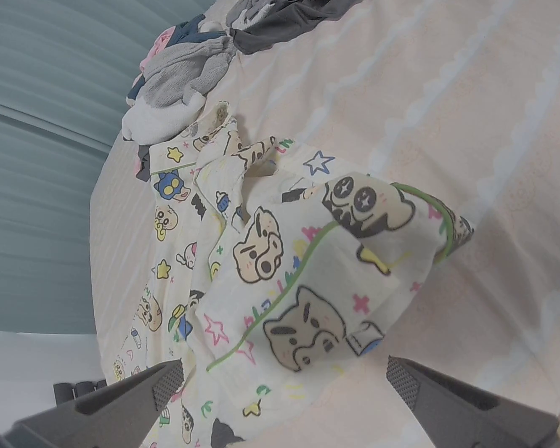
Question: For this image, determine the depth of the surface at x=190, y=269.
[a] 0.50 m
[b] 0.06 m
[c] 0.12 m
[d] 0.24 m
Answer: d

Question: What is the direct line distance between the surface at x=350, y=165 and the surface at x=443, y=222?
[a] 0.10 m
[b] 0.05 m
[c] 0.18 m
Answer: a

Question: Which one is deeper in the image, the surface at x=440, y=152 or the surface at x=423, y=349?
[a] the surface at x=423, y=349
[b] the surface at x=440, y=152
Answer: b

Question: distance the surface at x=250, y=362 and the surface at x=190, y=269
[a] 0.15 m
[b] 0.31 m
Answer: a

